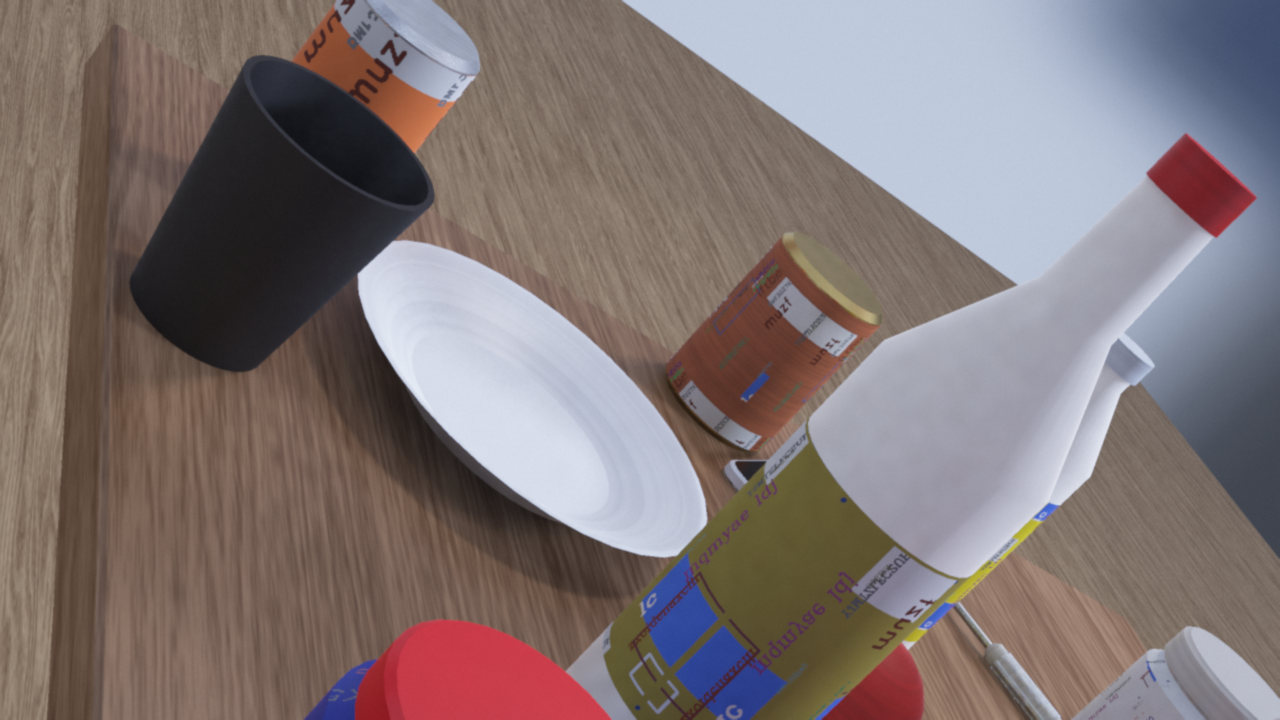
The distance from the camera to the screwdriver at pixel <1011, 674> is 98.3 centimetres.
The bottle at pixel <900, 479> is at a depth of 55.0 centimetres.
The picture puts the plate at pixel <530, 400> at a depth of 82.9 centimetres.
